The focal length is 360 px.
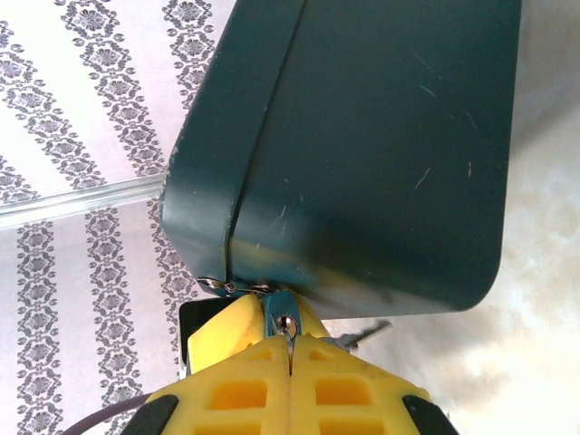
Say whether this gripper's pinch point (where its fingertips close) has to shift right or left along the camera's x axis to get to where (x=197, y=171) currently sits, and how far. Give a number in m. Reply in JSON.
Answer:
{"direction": "left", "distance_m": 0.020}

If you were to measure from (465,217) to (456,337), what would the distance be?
0.470 ft

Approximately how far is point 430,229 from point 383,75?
0.041 metres

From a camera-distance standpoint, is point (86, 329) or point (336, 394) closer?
point (336, 394)

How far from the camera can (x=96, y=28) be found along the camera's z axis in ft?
1.642

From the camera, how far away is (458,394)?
21.3 cm

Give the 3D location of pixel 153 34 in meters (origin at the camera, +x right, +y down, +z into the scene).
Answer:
(-0.207, -0.283, 0.535)

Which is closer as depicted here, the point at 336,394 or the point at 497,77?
the point at 336,394

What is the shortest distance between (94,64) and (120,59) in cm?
4.0

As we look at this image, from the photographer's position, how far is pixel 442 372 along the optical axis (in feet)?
0.736

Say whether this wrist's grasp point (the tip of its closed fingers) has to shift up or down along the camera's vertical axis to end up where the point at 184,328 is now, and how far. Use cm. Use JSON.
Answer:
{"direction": "down", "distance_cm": 2.6}

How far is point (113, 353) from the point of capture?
26.60 inches

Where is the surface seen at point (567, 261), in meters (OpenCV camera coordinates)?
(0.100, 0.014, 0.127)

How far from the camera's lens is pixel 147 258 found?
2.513 feet

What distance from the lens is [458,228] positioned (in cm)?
8.6

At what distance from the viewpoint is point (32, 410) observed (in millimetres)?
621

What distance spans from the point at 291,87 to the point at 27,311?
0.825 meters

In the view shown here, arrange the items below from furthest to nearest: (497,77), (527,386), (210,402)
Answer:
(527,386) > (497,77) > (210,402)

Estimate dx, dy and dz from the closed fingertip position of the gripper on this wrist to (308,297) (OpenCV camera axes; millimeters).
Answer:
(6, -9, 31)

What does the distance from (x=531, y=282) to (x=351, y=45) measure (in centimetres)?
12.1

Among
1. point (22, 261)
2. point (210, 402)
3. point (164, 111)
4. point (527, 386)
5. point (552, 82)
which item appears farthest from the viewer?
point (22, 261)

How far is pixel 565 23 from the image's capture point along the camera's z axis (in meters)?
0.110

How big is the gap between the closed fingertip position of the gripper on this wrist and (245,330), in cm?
3.0

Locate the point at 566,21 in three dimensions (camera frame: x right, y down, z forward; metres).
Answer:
(0.086, -0.062, 0.110)

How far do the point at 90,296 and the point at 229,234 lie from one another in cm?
76.4

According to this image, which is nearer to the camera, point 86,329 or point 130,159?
point 86,329

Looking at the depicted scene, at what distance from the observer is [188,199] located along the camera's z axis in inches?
2.98
